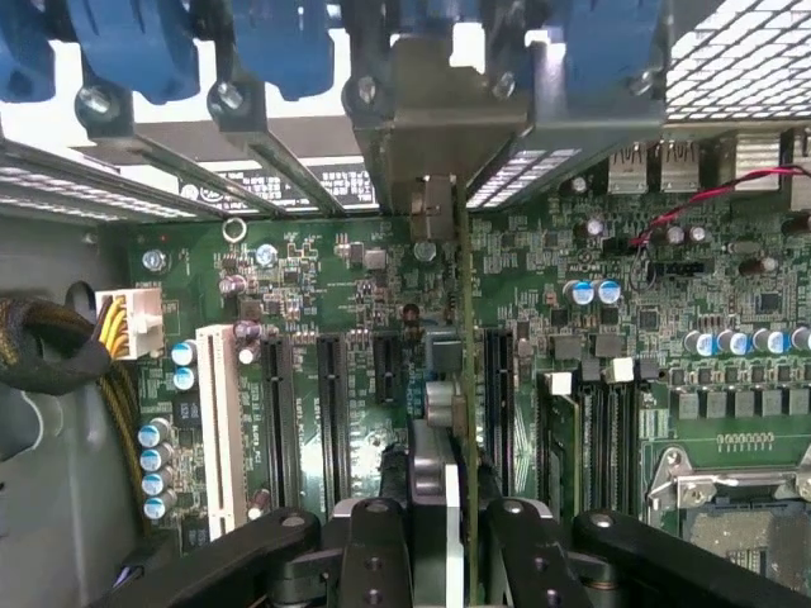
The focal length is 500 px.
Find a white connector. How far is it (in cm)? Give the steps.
Location: (142, 303)
Edges: (127, 289), (132, 358)
Apparent size = √((132 - 127)² + (358 - 289)²) = 69 px
Physical size ≈ 2.3 cm
Distance from the camera = focal length × physical size / apparent size = 500 × 2.3 / 69 = 16.7 cm
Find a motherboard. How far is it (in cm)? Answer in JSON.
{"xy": [643, 374], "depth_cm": 16.9}
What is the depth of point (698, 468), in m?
0.190
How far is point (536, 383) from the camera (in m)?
0.187
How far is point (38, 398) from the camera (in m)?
0.140
